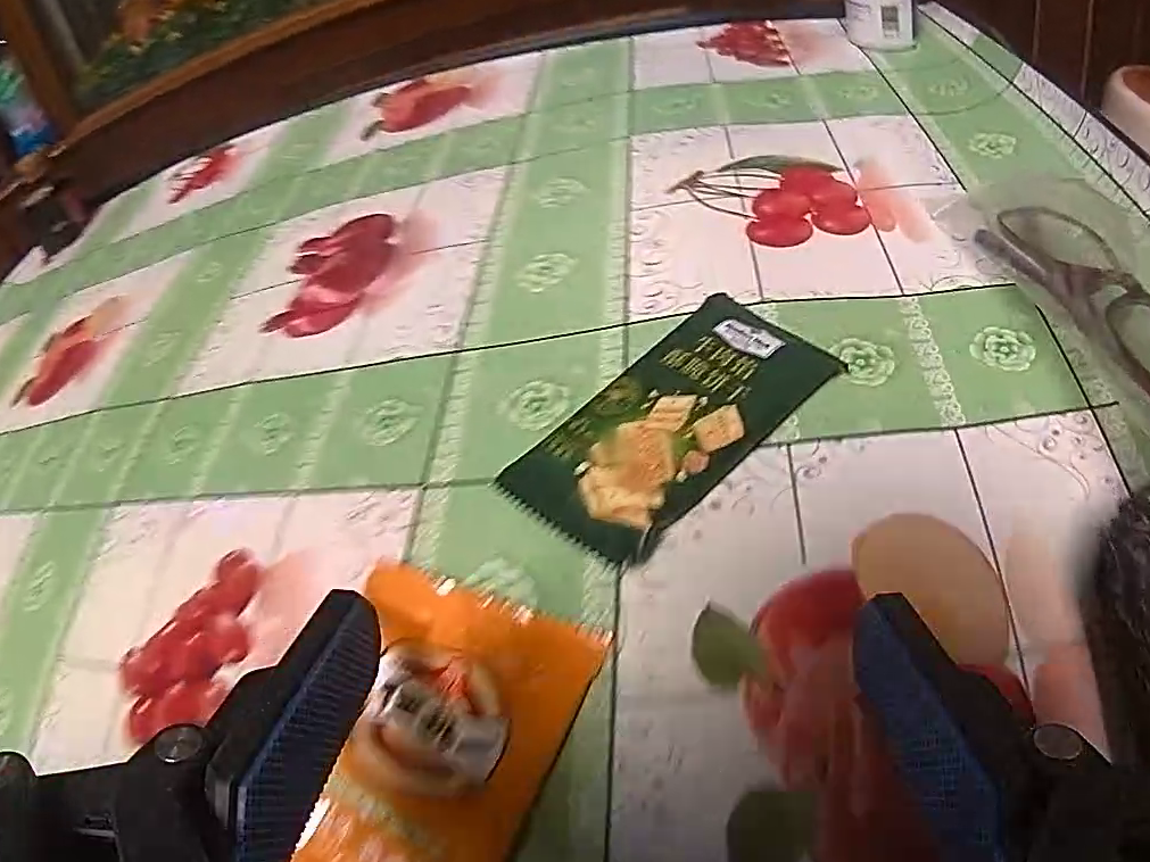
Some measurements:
<question>In standard pixel coordinates, does the green packet located at (665, 430) have a larger x-coordinate than the yellow biscuit packet located at (482, 681)?</question>
<answer>yes</answer>
<question>After a 90-degree counterclockwise rotation of the image, is the green packet located at (665, 430) positioned above or below the yellow biscuit packet located at (482, 681)?</question>
<answer>above</answer>
